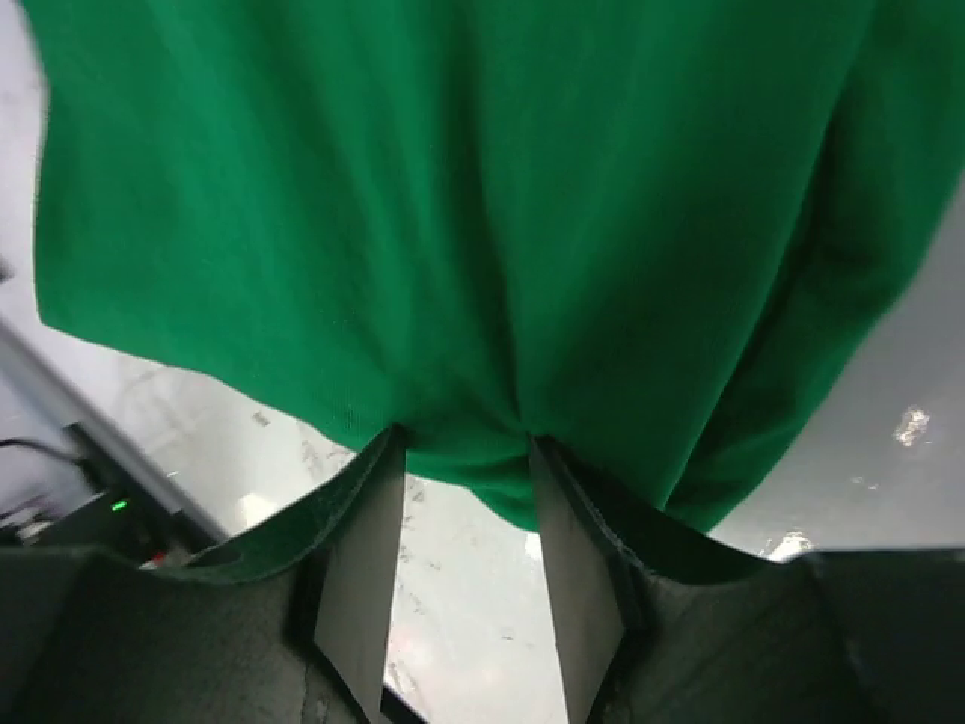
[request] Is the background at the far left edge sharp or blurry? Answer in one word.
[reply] Blurry
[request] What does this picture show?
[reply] A dark two-fingered gripper is at the edge of a piece of green fabric above a scuffed, pale, shiny surface.
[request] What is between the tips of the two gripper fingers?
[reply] The lower edge of the green cloth is between the fingertips.
